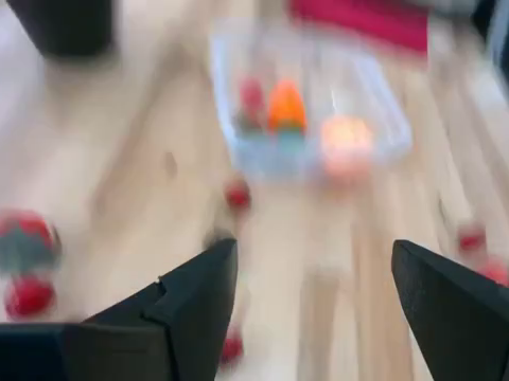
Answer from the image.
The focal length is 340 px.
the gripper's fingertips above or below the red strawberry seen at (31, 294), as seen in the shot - Above
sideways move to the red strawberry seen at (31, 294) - Left: 16.2 centimeters
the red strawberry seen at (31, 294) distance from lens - 20.3 centimeters
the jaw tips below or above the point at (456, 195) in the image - Below
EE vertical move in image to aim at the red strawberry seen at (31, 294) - Down
